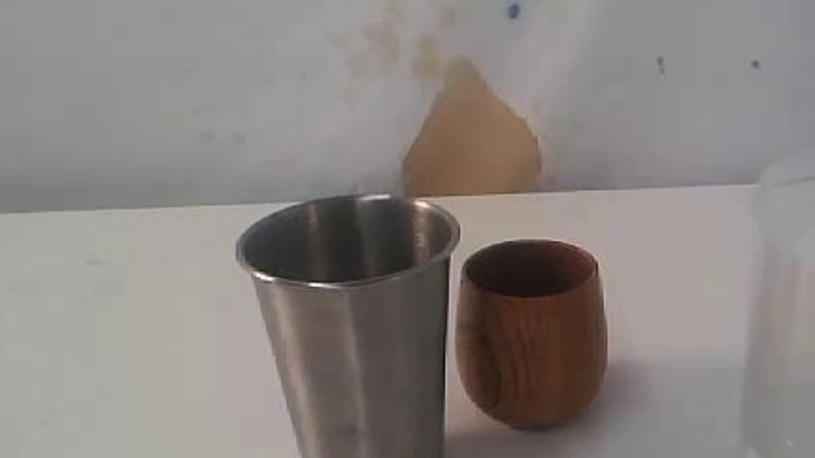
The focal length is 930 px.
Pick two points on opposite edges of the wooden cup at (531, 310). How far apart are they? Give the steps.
Physical span ~ 9.4 cm
Edge pixels: (531, 240), (531, 428)
Apparent span = 428 - 240 = 188 px
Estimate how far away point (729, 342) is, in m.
0.537
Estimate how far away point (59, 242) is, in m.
0.685
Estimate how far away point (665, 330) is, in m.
0.550
